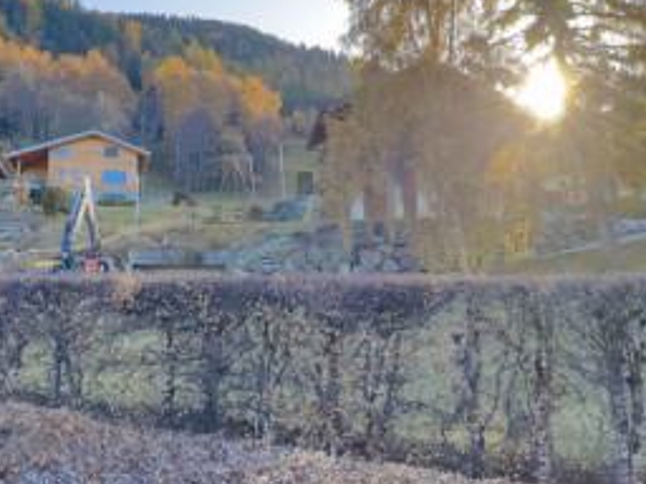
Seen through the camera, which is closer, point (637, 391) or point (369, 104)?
point (637, 391)

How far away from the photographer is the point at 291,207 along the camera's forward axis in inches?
1592

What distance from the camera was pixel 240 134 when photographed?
215 feet

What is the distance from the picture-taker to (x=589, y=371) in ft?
21.5

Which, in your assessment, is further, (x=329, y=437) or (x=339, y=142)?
(x=339, y=142)

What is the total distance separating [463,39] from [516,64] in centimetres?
155

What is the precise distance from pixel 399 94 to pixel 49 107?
190 ft

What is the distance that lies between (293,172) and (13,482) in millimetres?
63002

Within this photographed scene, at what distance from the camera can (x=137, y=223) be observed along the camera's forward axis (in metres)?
36.6

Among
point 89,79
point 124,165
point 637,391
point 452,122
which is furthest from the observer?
point 89,79

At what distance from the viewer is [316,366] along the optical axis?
7.33 m

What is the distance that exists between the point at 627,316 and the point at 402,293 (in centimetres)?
202

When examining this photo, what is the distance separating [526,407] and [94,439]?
453 cm

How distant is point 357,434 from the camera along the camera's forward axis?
23.4ft

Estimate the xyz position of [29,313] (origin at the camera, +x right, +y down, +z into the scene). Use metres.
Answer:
(-3.56, 0.86, 8.57)

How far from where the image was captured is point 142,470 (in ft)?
10.2

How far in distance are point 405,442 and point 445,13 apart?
47.4 feet

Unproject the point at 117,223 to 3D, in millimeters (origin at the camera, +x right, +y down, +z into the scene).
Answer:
(-11245, -1061, 38700)

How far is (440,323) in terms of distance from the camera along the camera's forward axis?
23.0ft

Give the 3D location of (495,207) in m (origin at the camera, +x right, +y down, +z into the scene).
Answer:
(4.57, -0.91, 18.74)

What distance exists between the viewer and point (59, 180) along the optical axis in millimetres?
46978

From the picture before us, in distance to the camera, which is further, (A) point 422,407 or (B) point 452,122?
(B) point 452,122

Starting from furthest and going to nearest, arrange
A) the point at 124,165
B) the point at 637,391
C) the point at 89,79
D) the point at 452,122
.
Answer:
the point at 89,79 > the point at 124,165 > the point at 452,122 > the point at 637,391
